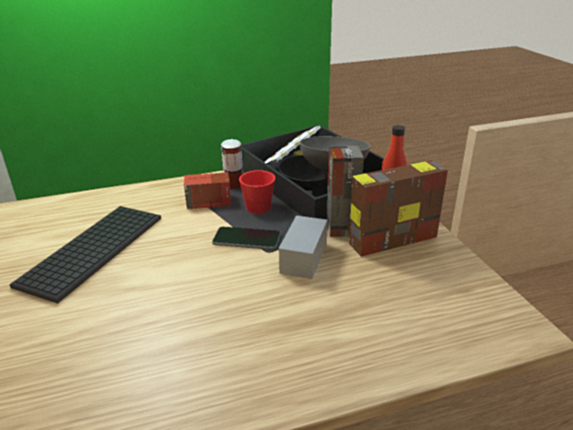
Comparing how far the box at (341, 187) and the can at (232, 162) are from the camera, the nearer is the box.
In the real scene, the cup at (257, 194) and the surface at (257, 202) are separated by 2 cm, point to point.
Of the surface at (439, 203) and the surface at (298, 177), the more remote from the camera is the surface at (298, 177).
